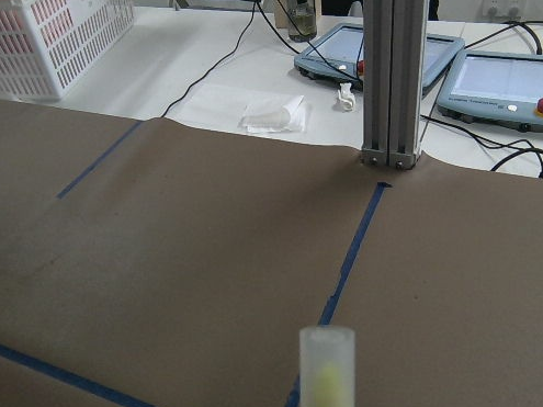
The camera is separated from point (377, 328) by 46.4 cm.
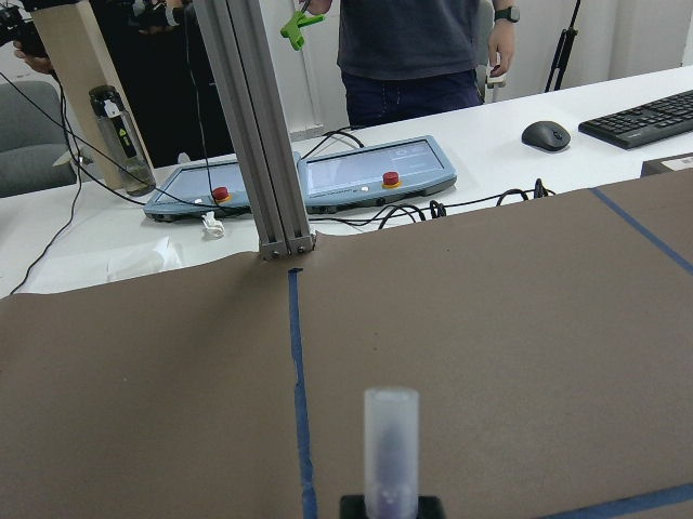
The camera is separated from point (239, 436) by 41.2 cm.
